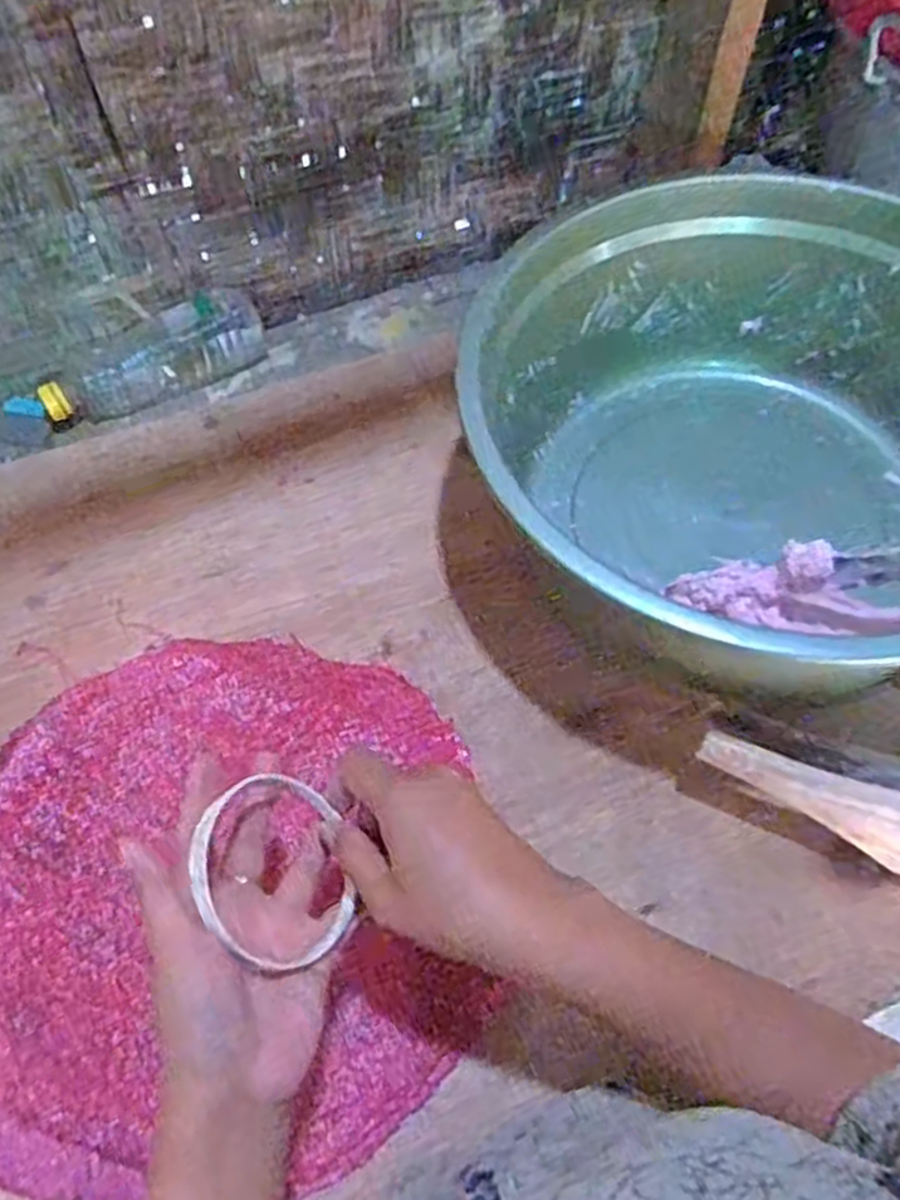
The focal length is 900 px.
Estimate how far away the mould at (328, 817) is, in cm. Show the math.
Edges: (273, 772), (273, 976)
Physical size ≈ 9.7 cm
Size in the image = 976 - 772 = 204 px
Depth = focal length * physical size / size in the image = 900 * 9.7 / 204 = 42.8 cm
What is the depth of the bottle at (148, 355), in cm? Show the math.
Edges: (72, 406), (258, 314)
Physical size ≈ 20.5 cm
Size in the image = sqrt((258 - 72)^2 + (406 - 314)^2) = 208 px
Depth = focal length * physical size / size in the image = 900 * 20.5 / 208 = 88.7 cm
